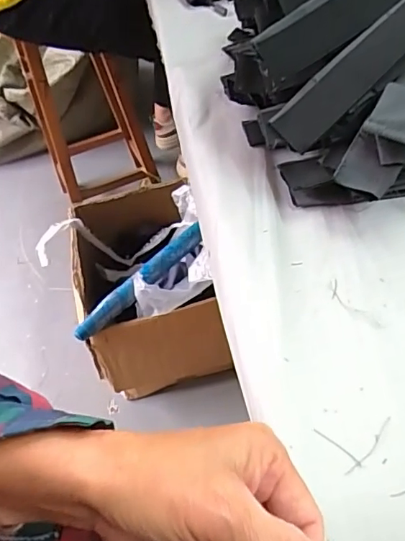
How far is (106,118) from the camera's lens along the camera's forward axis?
176.6cm

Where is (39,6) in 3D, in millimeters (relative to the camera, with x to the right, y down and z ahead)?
(-316, -512, 1057)

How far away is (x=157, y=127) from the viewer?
1.67m

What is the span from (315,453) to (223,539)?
0.13 metres

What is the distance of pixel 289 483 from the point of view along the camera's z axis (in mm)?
221

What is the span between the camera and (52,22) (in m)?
1.07

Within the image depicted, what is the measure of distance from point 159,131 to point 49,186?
1.357 feet

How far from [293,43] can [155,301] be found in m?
0.59

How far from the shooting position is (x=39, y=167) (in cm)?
183.1

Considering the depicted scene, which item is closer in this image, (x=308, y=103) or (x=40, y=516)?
(x=40, y=516)

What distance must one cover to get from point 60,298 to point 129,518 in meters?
1.30

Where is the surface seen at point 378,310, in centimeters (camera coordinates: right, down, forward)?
(12.9, 3.0, 36.7)

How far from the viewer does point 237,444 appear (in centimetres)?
21.4

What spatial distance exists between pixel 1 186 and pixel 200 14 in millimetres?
1182

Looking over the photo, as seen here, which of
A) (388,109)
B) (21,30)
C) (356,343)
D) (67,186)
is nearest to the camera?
(356,343)

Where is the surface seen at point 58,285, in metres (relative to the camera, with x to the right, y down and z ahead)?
(-0.401, 0.045, 1.464)

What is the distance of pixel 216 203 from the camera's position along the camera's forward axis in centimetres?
47.0

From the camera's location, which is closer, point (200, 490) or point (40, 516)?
point (200, 490)

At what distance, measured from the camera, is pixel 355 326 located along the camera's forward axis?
0.36m

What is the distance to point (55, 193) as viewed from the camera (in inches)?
68.86

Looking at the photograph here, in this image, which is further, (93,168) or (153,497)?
(93,168)

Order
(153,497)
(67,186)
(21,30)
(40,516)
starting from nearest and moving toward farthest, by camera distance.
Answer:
(153,497), (40,516), (21,30), (67,186)

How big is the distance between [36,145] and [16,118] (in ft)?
0.35
